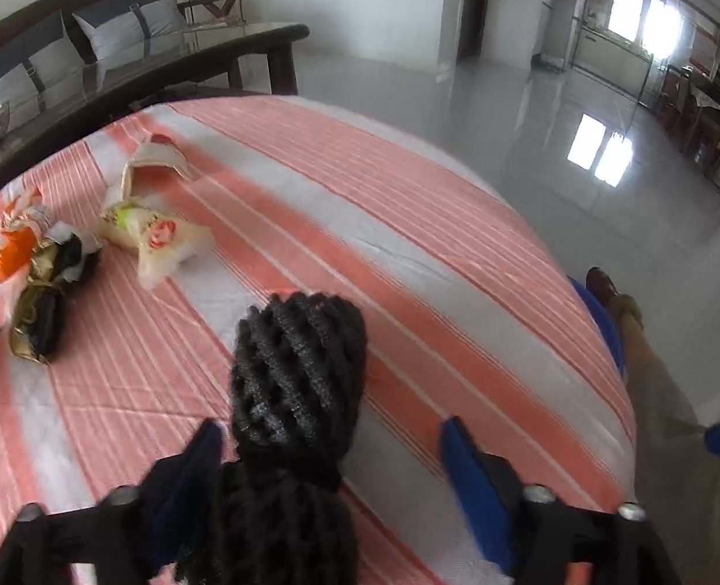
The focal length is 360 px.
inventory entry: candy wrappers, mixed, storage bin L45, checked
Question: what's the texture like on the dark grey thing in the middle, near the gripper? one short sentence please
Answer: it has a chunky, knitted-looking texture with raised ridges.

Question: If I'm looking through this camera, how far away is point (399, 474)? Round it.
Answer: 0.11 meters

Question: Compute the depth of the gold-black wrapper at (39, 319) in camera coordinates. Round it.
Answer: 0.12 meters

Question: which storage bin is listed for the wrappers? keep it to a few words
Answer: bin L45

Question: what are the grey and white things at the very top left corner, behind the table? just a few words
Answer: cushions with dark stripes

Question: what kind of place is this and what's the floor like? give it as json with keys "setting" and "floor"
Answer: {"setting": "indoor living area", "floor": "shiny grey"}

Question: depth of the glossy floor at (536, 121)
Round it.
Answer: 1.68 meters

